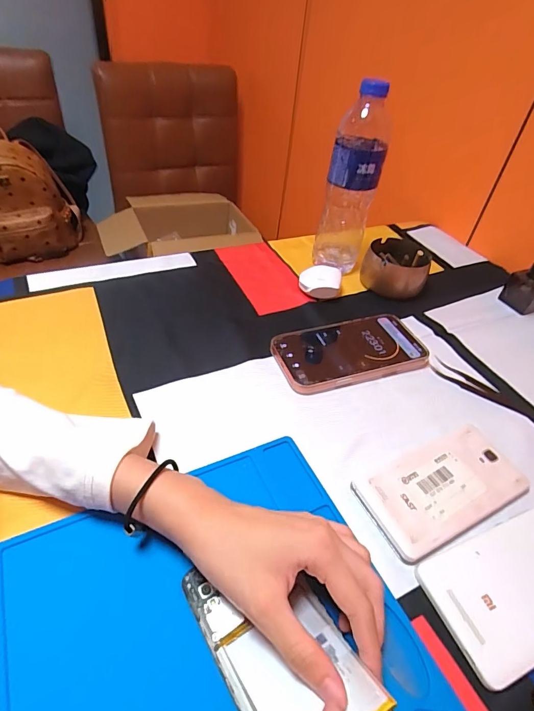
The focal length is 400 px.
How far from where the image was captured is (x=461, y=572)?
0.282m

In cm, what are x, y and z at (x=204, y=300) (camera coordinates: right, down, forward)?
(-7.9, -6.9, 50.9)

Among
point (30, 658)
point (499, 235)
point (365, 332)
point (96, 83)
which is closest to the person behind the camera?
point (30, 658)

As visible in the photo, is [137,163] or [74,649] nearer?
[74,649]

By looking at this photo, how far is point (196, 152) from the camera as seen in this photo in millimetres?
1242

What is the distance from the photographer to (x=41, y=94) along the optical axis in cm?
110.8

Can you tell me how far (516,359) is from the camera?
485 mm

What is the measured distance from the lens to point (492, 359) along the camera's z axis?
481 mm

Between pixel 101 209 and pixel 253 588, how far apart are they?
1327 millimetres

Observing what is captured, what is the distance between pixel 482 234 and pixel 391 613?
0.621m

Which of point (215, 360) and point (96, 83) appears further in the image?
point (96, 83)

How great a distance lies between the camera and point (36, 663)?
238 millimetres

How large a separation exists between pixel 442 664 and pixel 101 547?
230 mm

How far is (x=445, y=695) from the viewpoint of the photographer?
23.6 centimetres

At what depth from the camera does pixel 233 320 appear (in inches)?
18.91

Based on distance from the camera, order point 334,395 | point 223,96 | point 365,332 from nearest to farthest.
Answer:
point 334,395 → point 365,332 → point 223,96

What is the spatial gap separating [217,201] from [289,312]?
2.699 feet

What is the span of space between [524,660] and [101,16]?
2.214 metres

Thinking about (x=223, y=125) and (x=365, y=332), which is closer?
(x=365, y=332)

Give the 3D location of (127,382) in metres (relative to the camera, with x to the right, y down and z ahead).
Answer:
(-0.133, 0.026, 0.385)

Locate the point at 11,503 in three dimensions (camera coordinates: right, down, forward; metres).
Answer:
(-0.186, 0.108, 0.294)

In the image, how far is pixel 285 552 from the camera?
229 mm

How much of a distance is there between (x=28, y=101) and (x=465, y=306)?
122.1cm
